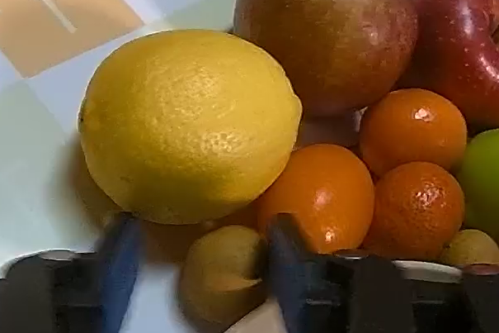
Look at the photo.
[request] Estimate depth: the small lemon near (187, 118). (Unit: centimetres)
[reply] Roughly 15.5 cm.
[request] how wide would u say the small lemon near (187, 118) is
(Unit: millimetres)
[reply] Somewhere near 62 mm.
